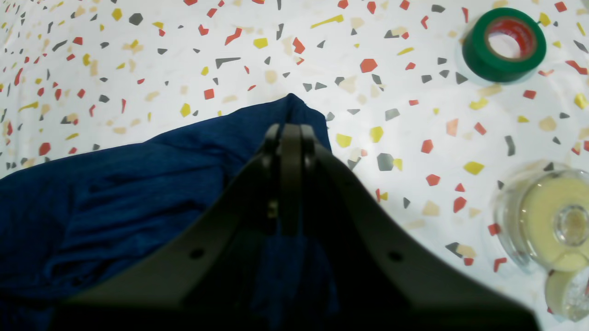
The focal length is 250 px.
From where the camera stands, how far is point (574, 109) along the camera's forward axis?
0.182 m

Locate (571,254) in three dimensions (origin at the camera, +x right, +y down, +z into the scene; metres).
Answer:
(0.171, 0.055, 0.153)

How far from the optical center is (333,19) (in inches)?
8.69

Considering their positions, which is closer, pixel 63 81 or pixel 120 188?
pixel 120 188

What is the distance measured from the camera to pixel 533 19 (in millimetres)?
197

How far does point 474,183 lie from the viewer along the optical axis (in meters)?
0.184

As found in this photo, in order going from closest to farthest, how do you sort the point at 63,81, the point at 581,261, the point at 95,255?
the point at 581,261
the point at 95,255
the point at 63,81

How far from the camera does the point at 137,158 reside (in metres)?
0.205

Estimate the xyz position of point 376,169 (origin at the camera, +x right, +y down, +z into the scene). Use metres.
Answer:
(0.063, 0.003, 0.194)

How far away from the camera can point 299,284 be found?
18.1 cm

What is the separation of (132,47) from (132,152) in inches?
4.52

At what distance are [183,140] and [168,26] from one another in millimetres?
124

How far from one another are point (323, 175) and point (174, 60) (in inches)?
8.54

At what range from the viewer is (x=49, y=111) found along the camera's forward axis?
9.70 inches

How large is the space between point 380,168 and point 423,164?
3.1cm

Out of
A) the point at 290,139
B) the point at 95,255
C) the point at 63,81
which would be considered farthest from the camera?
the point at 63,81

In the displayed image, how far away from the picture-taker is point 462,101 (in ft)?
0.638

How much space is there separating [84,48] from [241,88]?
0.582ft

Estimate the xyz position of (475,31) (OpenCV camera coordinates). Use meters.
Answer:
(0.135, -0.100, 0.186)

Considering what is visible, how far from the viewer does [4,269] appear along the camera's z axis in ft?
0.644

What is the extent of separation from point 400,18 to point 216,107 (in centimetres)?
17.4

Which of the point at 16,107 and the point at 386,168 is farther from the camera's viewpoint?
the point at 16,107

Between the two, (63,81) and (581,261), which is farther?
(63,81)
